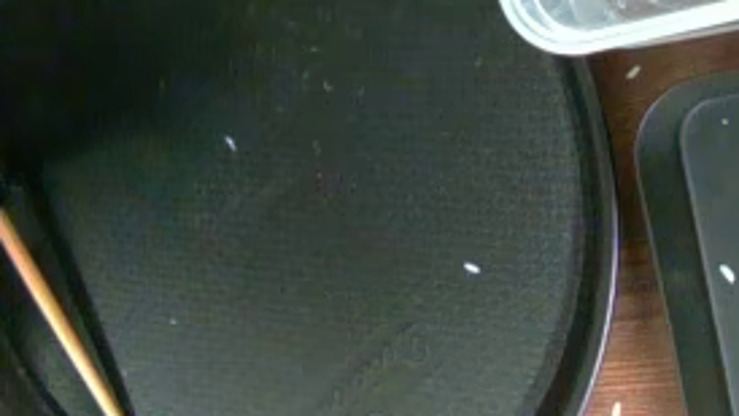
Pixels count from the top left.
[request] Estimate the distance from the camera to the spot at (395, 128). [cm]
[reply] 35.7
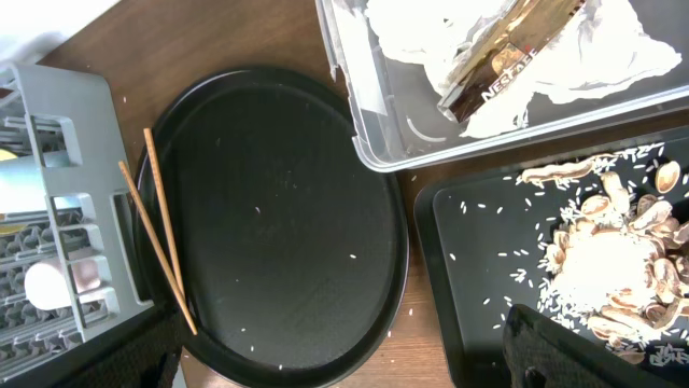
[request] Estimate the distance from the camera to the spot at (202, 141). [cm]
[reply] 41.9
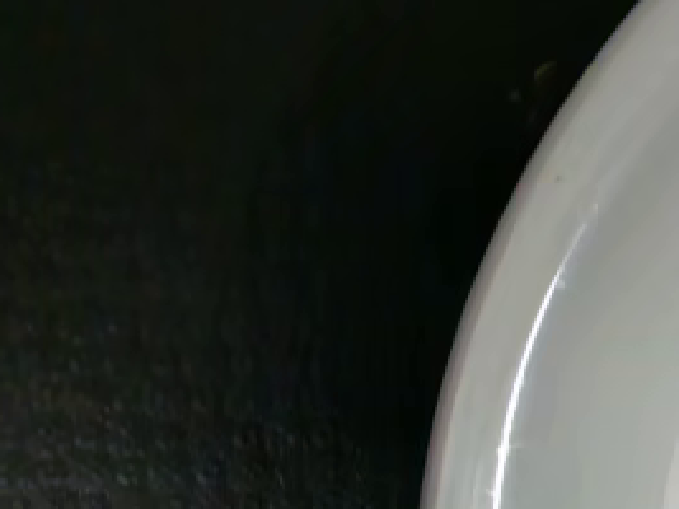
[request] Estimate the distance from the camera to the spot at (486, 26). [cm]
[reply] 9.8
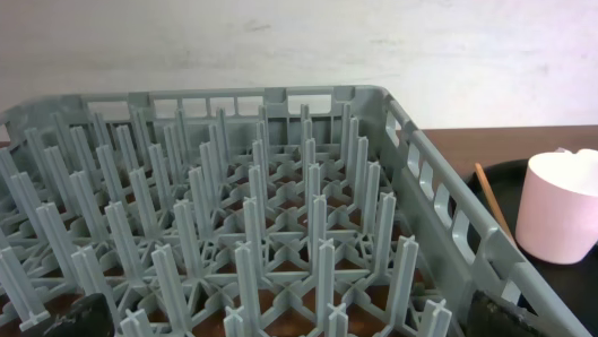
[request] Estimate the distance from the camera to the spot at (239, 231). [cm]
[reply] 37.1
